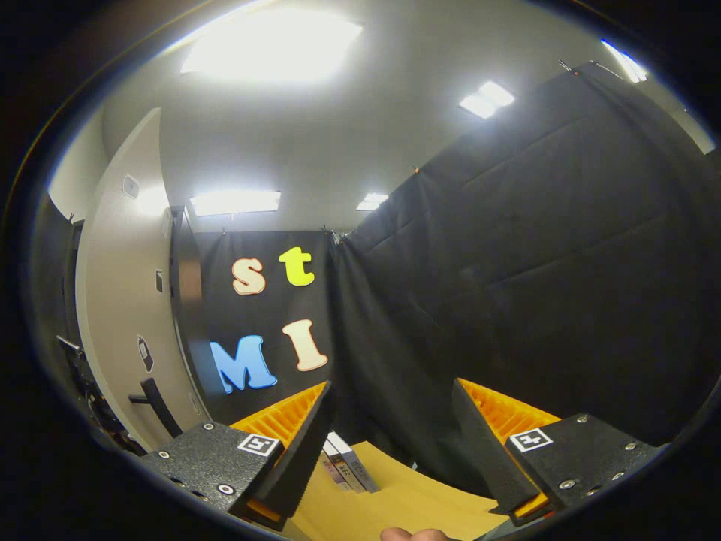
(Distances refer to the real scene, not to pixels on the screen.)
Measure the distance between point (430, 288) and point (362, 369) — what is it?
60.0 centimetres

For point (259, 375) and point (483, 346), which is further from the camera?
point (259, 375)

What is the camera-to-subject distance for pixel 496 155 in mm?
628

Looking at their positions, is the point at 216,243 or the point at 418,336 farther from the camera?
the point at 216,243

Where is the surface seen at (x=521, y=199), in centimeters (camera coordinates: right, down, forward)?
(46.5, -24.4, 56.2)

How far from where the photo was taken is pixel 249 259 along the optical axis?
1.36m

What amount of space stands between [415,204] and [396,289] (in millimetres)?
444

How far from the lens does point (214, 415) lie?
0.34 m

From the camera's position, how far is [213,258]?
48.87 inches

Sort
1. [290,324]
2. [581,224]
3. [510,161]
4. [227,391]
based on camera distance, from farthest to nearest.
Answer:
[290,324]
[227,391]
[510,161]
[581,224]

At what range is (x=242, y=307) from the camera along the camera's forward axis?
1.16m

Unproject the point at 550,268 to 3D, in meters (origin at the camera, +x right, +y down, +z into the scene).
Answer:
(0.498, -0.009, 0.488)

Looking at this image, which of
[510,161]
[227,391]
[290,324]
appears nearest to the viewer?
[510,161]

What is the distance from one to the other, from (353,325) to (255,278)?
0.64m

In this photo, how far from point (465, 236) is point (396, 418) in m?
0.97

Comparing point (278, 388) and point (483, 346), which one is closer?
point (483, 346)

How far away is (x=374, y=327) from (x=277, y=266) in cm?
72.9

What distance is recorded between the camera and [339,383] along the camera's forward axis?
3.628 ft

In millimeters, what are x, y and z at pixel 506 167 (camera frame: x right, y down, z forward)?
(451, -380, 596)

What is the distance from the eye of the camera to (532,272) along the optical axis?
53.8 cm

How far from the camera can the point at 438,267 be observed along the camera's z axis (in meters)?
0.87

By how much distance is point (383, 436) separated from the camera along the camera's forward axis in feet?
3.19

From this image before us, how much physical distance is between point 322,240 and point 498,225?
1.27m
